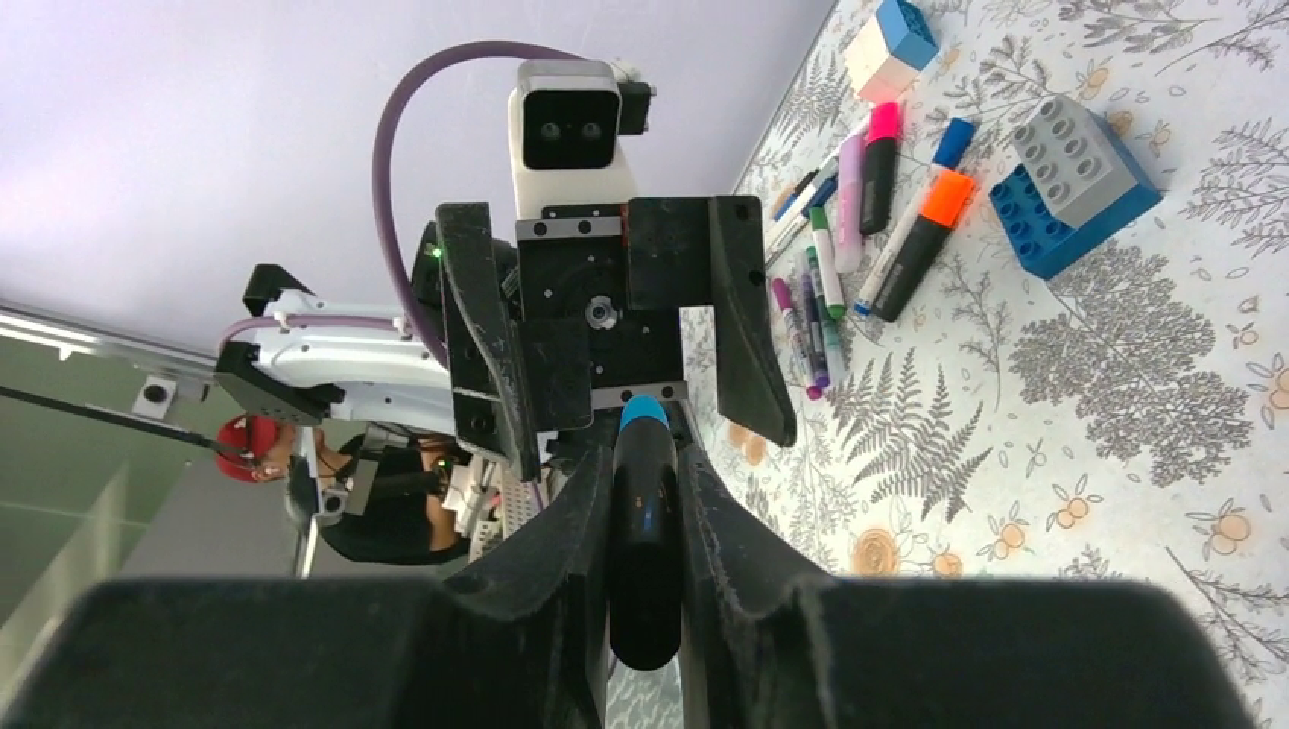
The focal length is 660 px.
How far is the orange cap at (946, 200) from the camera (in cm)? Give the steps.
True size ≈ 3.2 cm
Endpoints: (935, 220), (961, 174)
Size in pixels = √((961 − 935)² + (220 − 174)²) = 53 px
Depth = focal length × true size / size in pixels = 660 × 3.2 / 53 = 39.8 cm
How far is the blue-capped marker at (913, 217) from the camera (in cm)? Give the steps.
True size ≈ 14.3 cm
Endpoints: (862, 313), (966, 120)
Size in pixels = √((966 − 862)² + (313 − 120)²) = 219 px
Depth = focal length × true size / size in pixels = 660 × 14.3 / 219 = 43.1 cm
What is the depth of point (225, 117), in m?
0.726
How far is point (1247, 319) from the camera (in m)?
0.267
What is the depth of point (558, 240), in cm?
29.8
